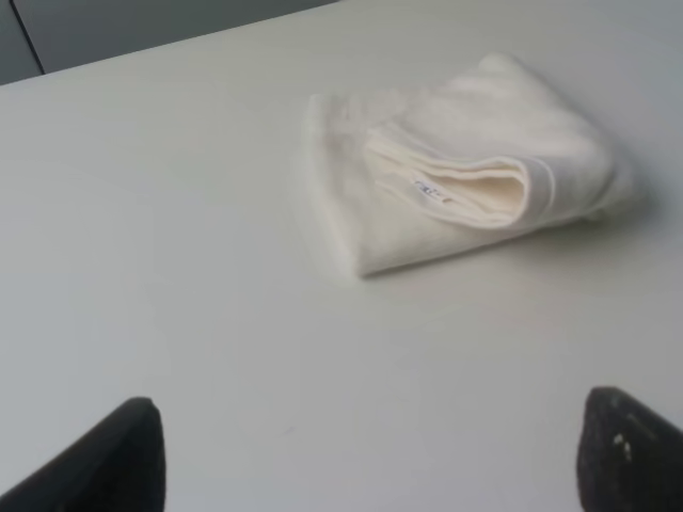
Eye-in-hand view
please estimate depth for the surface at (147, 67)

Looks like 62.9cm.

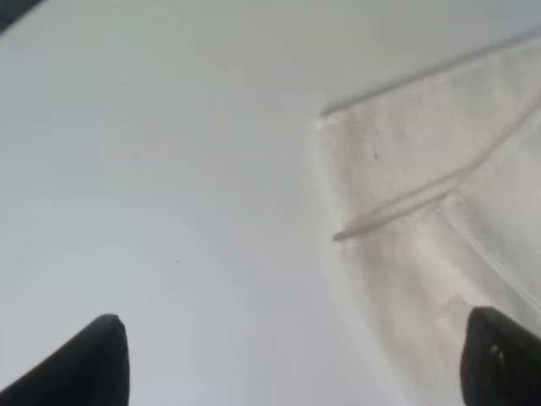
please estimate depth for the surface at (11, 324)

Looks like 36.9cm.

